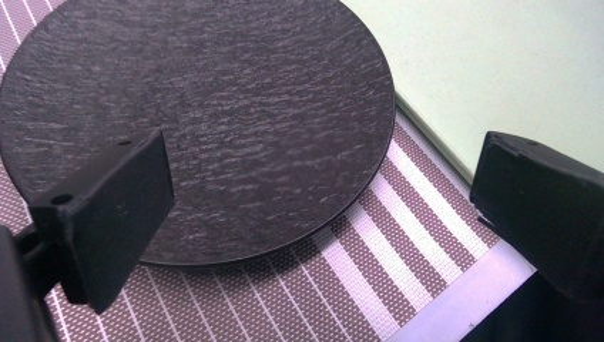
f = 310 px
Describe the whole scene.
A round, dark plate with a rippled, slate-like surface lies on a striped mat. A pale, smooth panel is at the upper right, and the black fingers of a gripper reach in from the left and right sides.
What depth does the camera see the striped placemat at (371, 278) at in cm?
15.6 cm
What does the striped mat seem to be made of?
It seems to be made of a woven plastic or fabric material.
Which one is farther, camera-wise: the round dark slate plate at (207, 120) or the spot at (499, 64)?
The spot at (499, 64)
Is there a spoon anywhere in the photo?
No, there is no spoon in view.
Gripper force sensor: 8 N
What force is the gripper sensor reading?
The gripper force sensor reads 8 N.
